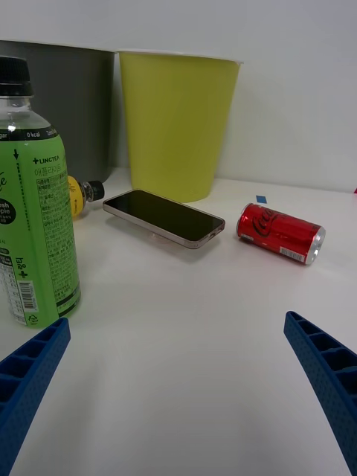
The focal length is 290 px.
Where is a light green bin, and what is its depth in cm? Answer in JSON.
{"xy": [175, 123], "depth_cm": 44.8}
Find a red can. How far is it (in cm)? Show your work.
Location: (281, 232)
Edge pixels: (272, 252), (286, 214)
Size in pixels = sqrt((286 - 272)**2 + (252 - 214)**2) = 40 px
Real size ~ 5.3 cm
Depth = focal length * real size / size in pixels = 290 * 5.3 / 40 = 38.4 cm
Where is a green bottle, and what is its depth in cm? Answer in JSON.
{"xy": [33, 209], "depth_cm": 20.1}
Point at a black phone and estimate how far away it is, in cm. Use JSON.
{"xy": [164, 216], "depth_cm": 39.0}
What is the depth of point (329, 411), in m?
0.101
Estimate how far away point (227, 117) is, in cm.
50.4
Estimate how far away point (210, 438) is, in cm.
19.1
